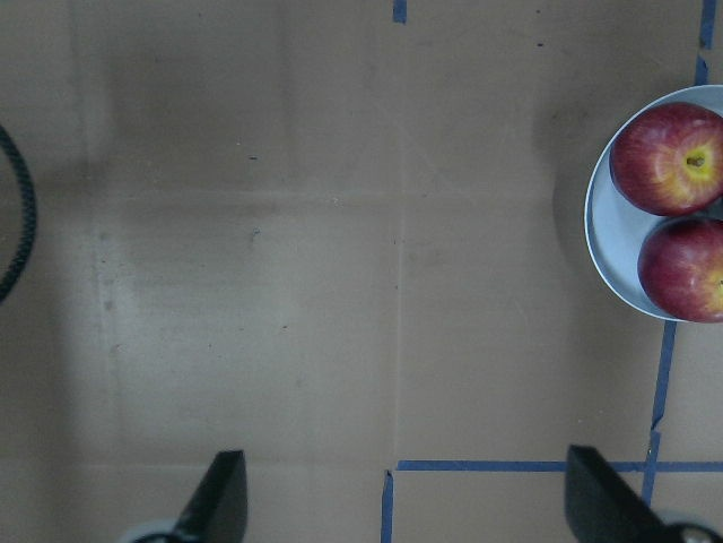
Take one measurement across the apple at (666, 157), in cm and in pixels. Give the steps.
Physical size ~ 7.6 cm
Edge pixels: (666, 103), (666, 215)
Size in pixels = 215 - 103 = 112 px
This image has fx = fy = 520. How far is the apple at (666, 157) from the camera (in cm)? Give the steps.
Distance from the camera = focal length * physical size / size in pixels = 520 * 7.6 / 112 = 35.3 cm
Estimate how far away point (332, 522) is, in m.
0.478
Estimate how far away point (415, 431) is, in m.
0.460
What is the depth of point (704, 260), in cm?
36.0
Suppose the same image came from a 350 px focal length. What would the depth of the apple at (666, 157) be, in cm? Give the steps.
Distance from the camera = focal length * physical size / size in pixels = 350 * 7.6 / 112 = 23.8 cm
